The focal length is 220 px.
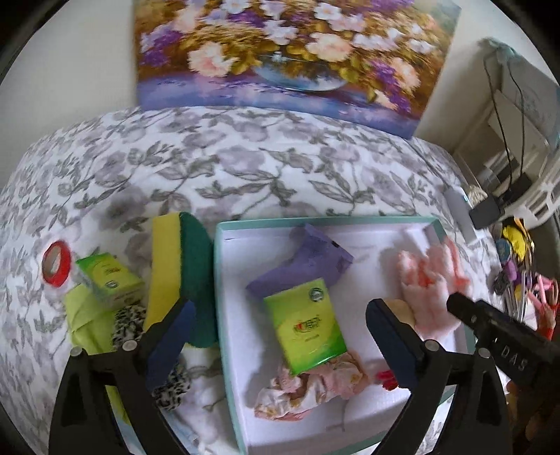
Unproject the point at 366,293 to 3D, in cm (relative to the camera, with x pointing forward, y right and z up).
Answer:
(21.3, 9.3, -5.6)

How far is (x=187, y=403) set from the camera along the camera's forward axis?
0.140 meters

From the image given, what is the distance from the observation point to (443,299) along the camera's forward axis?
0.531ft

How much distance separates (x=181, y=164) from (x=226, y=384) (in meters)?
0.247

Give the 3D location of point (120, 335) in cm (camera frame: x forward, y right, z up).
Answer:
(12.3, -12.5, -7.5)

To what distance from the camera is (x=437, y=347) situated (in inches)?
2.46

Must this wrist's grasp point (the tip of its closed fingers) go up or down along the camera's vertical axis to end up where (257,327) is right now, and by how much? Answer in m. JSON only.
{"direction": "down", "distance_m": 0.044}

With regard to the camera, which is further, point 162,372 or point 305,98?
point 305,98

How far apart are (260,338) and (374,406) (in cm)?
14.3

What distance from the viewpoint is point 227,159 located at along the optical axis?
0.257 metres

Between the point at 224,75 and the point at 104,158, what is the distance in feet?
0.830

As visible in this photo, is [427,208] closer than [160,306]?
No

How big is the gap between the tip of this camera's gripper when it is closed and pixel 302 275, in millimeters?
56

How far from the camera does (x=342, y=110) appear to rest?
0.355 metres

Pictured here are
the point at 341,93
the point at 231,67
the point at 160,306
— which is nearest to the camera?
the point at 160,306

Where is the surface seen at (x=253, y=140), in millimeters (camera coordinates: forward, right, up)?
(299, -39, 152)

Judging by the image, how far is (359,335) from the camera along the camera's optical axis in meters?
0.191

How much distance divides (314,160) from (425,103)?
0.323 m

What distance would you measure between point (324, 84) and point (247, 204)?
0.921ft

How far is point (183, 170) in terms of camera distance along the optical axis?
0.242 metres

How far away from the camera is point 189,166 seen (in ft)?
0.799

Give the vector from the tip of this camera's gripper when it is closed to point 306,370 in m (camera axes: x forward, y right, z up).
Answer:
(0.008, 0.020, -0.062)

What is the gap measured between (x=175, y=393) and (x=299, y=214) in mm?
224

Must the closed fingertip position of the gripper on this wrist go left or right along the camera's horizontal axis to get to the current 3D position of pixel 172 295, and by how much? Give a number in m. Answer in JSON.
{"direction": "left", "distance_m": 0.072}

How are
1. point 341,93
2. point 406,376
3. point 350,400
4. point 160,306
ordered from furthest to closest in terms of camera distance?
1. point 341,93
2. point 350,400
3. point 160,306
4. point 406,376

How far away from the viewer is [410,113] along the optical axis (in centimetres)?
34.1

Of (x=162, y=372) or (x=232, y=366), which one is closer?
(x=162, y=372)
